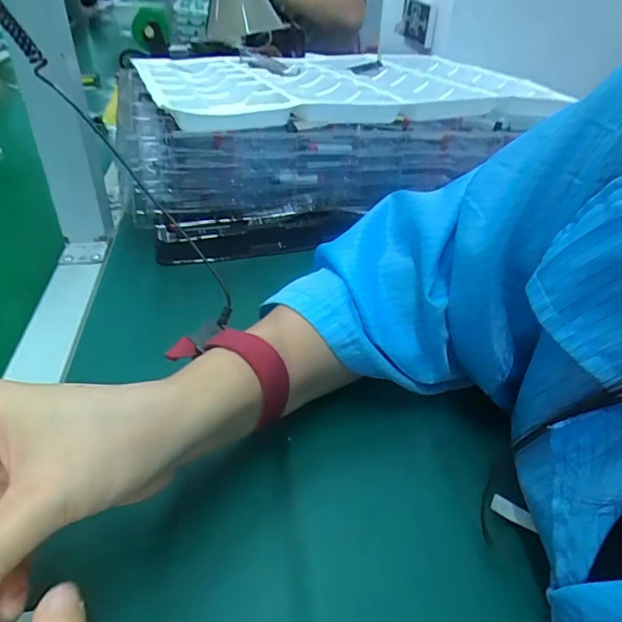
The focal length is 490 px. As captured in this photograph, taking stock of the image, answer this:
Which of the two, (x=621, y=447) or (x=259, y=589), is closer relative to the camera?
(x=621, y=447)

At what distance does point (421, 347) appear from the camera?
30.5 centimetres

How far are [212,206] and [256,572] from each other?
1.085 ft

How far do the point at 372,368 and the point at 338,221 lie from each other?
9.43 inches

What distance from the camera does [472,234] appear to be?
26.2cm

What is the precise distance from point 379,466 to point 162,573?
13.2 centimetres

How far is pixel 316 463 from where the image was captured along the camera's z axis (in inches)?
11.48

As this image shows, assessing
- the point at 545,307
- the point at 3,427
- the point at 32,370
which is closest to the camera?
the point at 3,427

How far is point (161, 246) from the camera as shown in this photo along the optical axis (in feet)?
1.468

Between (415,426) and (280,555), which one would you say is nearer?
(280,555)

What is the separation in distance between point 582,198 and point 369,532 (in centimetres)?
20.2

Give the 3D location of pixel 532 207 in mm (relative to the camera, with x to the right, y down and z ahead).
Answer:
(106, -50, 235)

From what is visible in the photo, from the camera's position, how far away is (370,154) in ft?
1.619

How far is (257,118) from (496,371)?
0.283m

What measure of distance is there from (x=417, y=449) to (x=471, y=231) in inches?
5.38

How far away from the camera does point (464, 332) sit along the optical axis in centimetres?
27.7

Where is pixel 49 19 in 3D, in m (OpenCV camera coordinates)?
(-0.241, -0.269, 0.451)

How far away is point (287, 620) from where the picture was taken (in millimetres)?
251

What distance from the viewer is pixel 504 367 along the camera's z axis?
0.279 meters

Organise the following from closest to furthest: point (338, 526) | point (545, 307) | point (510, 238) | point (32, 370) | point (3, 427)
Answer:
point (3, 427) → point (545, 307) → point (510, 238) → point (338, 526) → point (32, 370)

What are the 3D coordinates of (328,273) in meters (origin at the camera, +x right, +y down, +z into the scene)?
(0.011, -0.024, 0.310)

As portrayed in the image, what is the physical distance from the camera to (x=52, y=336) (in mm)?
480

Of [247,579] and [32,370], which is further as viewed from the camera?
[32,370]
